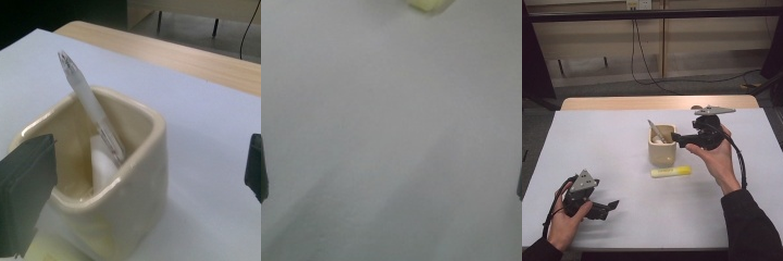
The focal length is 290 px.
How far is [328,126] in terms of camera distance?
0.479ft

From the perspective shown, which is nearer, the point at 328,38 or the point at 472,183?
the point at 472,183

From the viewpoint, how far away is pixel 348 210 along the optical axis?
124mm

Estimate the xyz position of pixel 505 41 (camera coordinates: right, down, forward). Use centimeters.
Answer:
(7.6, -6.0, 19.7)

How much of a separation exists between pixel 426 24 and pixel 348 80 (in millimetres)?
75

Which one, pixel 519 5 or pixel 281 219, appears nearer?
pixel 281 219

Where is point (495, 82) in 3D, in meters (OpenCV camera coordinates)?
(0.061, -0.029, 0.175)

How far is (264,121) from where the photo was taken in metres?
0.143

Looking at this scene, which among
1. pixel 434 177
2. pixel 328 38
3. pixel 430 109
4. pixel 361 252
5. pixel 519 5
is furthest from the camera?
pixel 519 5

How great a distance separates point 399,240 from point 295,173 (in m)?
0.056

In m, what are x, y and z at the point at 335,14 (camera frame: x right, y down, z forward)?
(-0.040, -0.081, 0.195)

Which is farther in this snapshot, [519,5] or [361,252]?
[519,5]

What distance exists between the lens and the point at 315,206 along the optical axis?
0.123 meters

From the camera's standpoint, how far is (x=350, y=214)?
12.3 cm

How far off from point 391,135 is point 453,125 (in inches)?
1.34

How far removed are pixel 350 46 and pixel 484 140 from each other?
0.098 m

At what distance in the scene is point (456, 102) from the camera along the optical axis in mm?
164

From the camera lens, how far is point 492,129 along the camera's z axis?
0.513 ft

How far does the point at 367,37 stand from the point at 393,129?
72mm

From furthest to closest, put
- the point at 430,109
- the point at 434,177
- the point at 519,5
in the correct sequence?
the point at 519,5
the point at 430,109
the point at 434,177

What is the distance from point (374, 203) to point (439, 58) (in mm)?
102

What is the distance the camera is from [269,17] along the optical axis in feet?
0.614

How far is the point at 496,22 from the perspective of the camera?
8.13 inches
